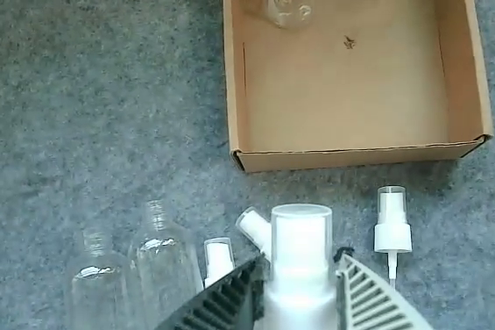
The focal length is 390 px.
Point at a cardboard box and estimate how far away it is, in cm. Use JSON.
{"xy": [380, 82], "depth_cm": 28.0}
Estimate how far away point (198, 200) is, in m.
0.274
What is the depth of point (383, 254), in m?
0.259
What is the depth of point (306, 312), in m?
0.120
